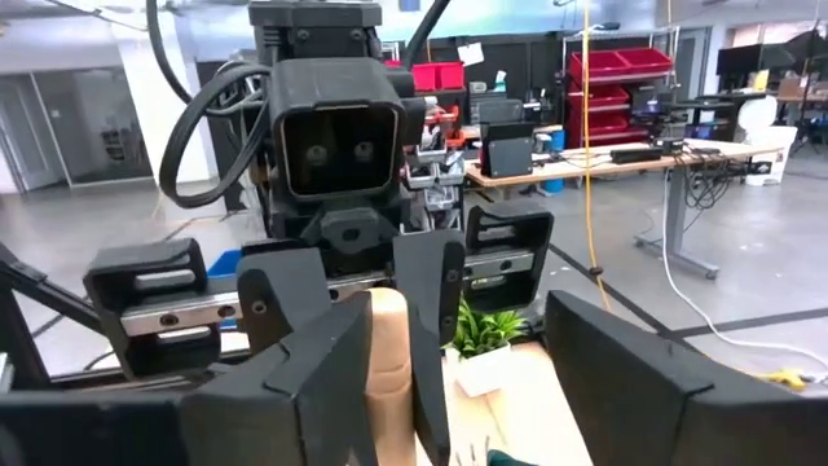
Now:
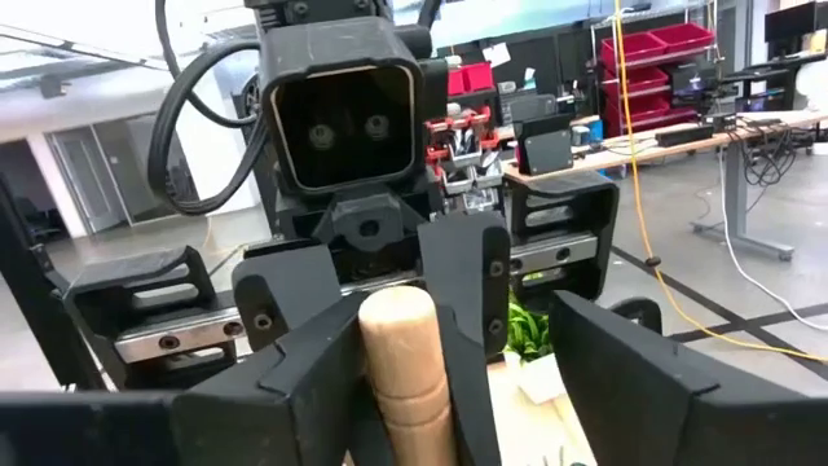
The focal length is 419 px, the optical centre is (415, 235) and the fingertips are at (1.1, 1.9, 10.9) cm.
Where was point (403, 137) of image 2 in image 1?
[384, 160]
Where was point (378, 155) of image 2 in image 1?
[362, 172]
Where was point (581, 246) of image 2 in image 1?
[520, 260]
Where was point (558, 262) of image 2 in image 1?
[501, 271]
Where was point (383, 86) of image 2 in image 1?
[373, 119]
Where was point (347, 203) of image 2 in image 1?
[334, 213]
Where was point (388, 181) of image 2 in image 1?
[368, 195]
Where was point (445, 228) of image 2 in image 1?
[415, 241]
